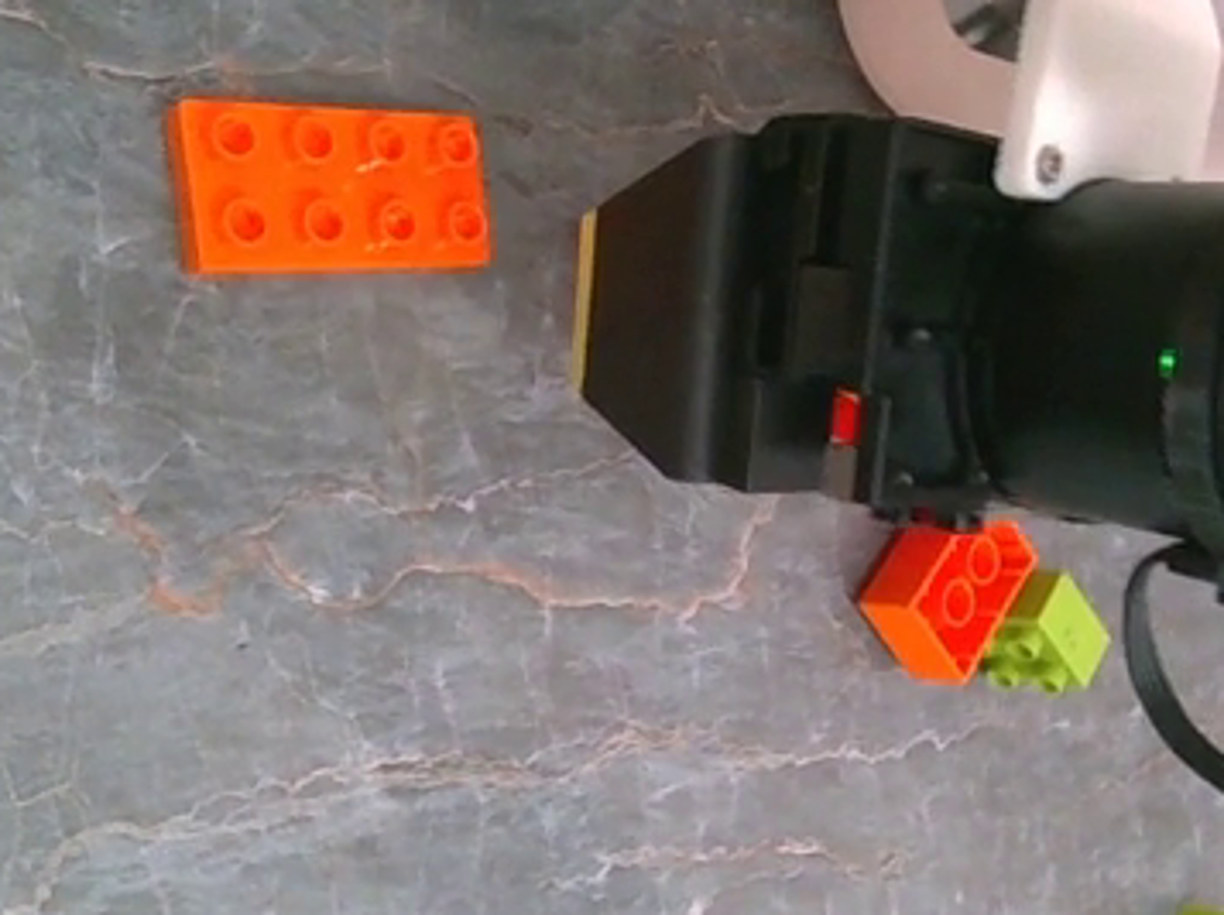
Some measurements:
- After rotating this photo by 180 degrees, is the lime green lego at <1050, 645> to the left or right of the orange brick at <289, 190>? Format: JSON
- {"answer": "left"}
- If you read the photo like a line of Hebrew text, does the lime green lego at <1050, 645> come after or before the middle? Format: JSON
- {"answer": "before"}
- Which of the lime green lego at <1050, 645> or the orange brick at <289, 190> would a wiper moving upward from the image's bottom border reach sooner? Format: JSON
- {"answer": "the lime green lego"}
